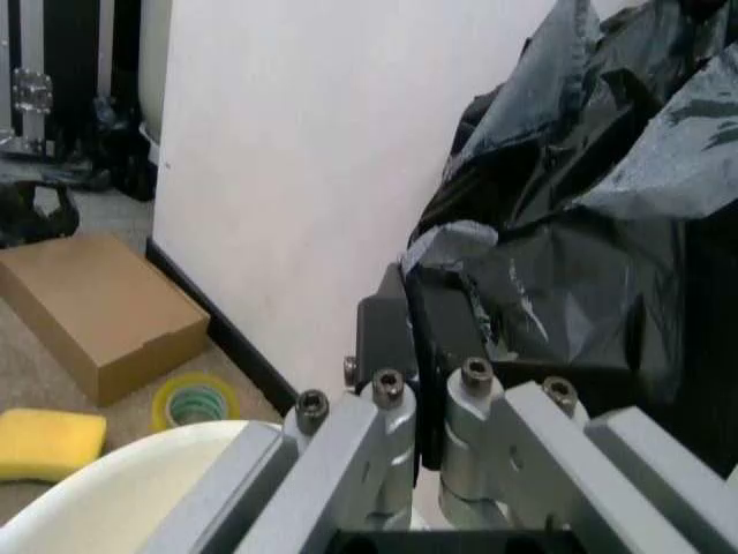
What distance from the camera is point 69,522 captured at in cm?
18.4

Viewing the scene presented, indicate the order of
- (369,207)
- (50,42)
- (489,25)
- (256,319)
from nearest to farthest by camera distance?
(489,25) → (369,207) → (256,319) → (50,42)

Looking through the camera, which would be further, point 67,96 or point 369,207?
point 67,96

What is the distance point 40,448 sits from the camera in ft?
1.470

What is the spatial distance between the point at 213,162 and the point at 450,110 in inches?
17.73

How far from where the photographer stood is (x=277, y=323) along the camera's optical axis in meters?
0.645

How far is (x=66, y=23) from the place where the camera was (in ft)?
3.063

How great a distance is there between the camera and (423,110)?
463 mm

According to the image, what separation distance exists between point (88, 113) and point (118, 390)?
2.406ft

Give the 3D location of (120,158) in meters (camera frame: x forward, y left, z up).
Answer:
(1.009, 0.663, 0.244)

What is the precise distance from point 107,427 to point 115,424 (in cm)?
1.1

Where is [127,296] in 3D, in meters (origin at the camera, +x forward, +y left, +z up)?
(0.653, 0.417, -0.022)

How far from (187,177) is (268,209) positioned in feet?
0.751

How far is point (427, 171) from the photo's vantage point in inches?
18.48

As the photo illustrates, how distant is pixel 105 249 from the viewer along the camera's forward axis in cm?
72.4

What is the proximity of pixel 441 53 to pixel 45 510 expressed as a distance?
0.457 m

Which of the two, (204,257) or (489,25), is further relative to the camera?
(204,257)

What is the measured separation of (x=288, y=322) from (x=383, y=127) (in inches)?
11.29

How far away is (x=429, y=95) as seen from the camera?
1.498ft

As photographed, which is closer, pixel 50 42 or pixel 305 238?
pixel 305 238

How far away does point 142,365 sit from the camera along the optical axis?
595mm

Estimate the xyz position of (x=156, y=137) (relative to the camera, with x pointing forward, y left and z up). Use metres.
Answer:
(1.088, 0.610, 0.308)

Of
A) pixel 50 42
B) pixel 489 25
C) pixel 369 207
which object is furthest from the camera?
pixel 50 42
